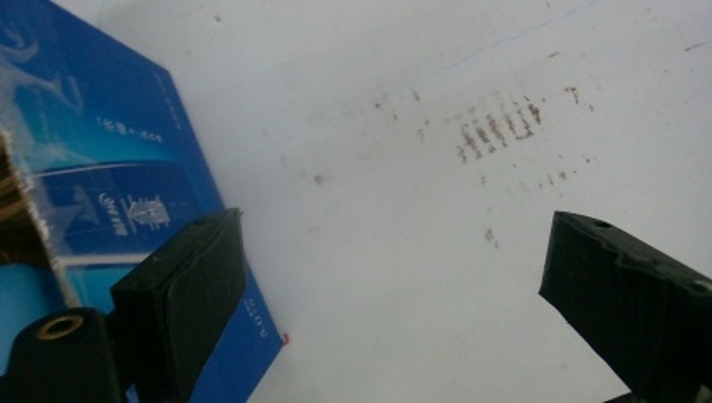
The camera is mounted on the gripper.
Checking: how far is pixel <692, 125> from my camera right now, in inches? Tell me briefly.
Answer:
Pixel <692, 125> sits 11.2 inches from the camera.
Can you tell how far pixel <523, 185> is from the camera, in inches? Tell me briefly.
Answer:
Looking through the camera, pixel <523, 185> is about 11.4 inches away.
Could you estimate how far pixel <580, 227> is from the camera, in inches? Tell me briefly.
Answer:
From where the picture was taken, pixel <580, 227> is about 3.3 inches away.
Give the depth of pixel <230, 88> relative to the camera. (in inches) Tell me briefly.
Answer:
In camera coordinates, pixel <230, 88> has a depth of 11.7 inches.
